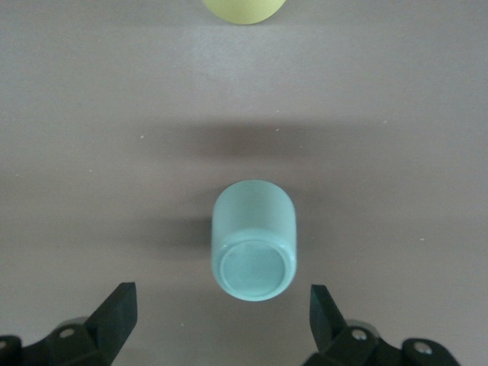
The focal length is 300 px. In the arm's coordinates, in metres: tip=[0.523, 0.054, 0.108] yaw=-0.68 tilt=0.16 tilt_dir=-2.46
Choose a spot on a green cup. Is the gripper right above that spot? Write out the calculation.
Green cup: pixel (252, 237)
Going straight down, the gripper lands at: (230, 264)
Gap right in the picture: about 0.015 m
Gap up in the picture: about 0.018 m
Picture right, in the arm's axes = (cos(yaw), sin(yaw)) = (cos(-0.68), sin(-0.68)) = (0.778, -0.629)
Picture up, in the arm's axes = (-sin(yaw), cos(yaw)) = (0.629, 0.778)
Move = gap right * picture right + gap up * picture up = 0.015 * (0.778, -0.629) + 0.018 * (0.629, 0.778) = (0.023, 0.005) m
New position = tip + move = (0.523, 0.054) + (0.023, 0.005) = (0.546, 0.059) m
Distance to move = sqrt(0.023^2 + 0.005^2) = 0.024 m
Lined up (within 0.02 m)? 0.024 >= 0.02, so no
